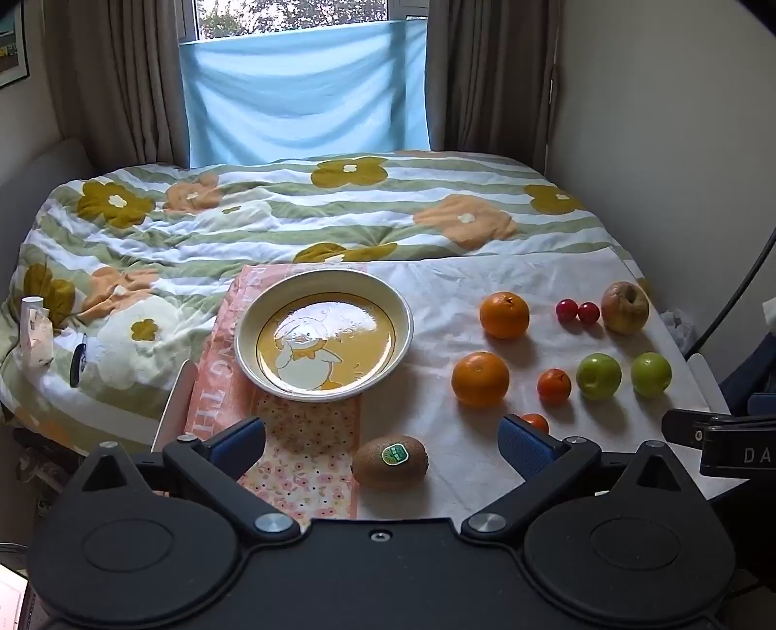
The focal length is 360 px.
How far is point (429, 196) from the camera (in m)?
1.046
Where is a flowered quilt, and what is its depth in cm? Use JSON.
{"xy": [133, 257], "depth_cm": 87.9}
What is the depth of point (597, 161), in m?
1.046
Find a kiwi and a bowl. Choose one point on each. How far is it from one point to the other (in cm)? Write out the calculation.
Kiwi: pixel (394, 462), depth ≈ 28.3 cm
Bowl: pixel (321, 335), depth ≈ 41.8 cm
Gap across the image ≈ 13.1 cm
Depth gap = 41.8 − 28.3 = 13.5 cm
Total distance = √(gap across the image² + depth gap²) = √(13.1² + 13.5²) = 18.8 cm
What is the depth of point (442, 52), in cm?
110.6
